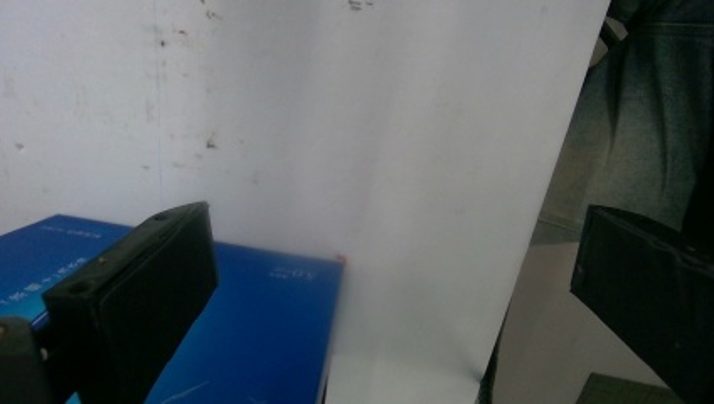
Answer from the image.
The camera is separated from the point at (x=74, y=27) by 257 millimeters.
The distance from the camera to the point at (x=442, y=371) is 334 millimeters.
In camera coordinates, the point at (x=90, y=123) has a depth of 279 millimeters.
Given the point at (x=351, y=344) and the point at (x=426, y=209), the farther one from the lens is the point at (x=351, y=344).
